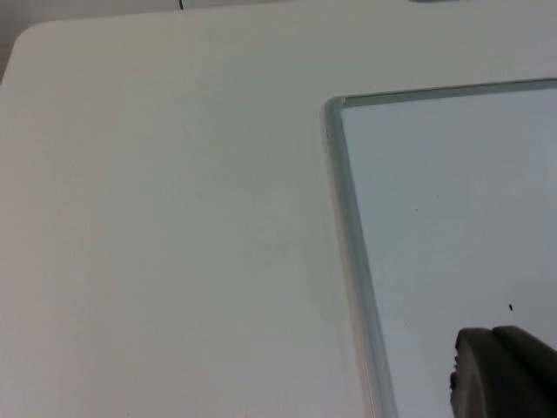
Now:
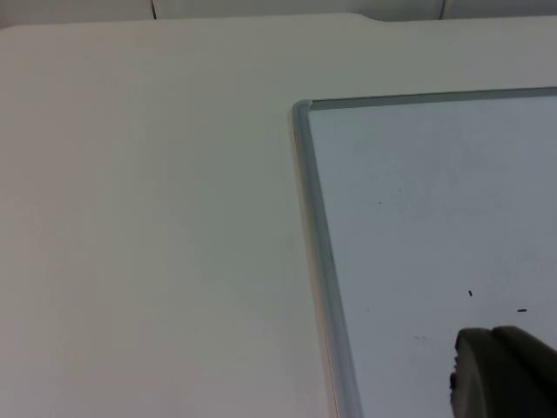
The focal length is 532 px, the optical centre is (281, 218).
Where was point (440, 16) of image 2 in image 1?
out of view
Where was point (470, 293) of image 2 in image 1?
[510, 305]
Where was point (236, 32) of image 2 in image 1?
[265, 22]
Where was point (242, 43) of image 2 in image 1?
[271, 34]
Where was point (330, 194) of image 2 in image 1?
[364, 200]
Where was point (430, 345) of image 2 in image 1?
hidden
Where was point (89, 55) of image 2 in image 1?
[118, 53]
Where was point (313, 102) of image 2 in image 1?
[346, 99]
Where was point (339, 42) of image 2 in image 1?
[372, 29]
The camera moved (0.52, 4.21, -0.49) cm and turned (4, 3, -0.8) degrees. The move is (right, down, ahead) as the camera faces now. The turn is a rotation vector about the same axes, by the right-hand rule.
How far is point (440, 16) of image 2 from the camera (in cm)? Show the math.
In image 1: out of view, so can't triangulate
Estimated depth ≈ 78.6 cm
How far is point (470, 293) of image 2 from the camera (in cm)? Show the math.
In image 1: (510, 305)
Lens distortion: small
Without the rotation = (510, 305) rotated by (-4, -3, 0.8) degrees = (479, 344)
Shift in y = 344 - 293 = 51 px
Pixels from centre = 344 - 218 = 126 px
Depth = (focal length * move down - pixels from centre * move ahead) / shift = (532 * 4.21 - 126 * (-0.49)) / 51 = (2239.72 - (-61.74)) / 51 = 2301.46 / 51 = 45.1 cm
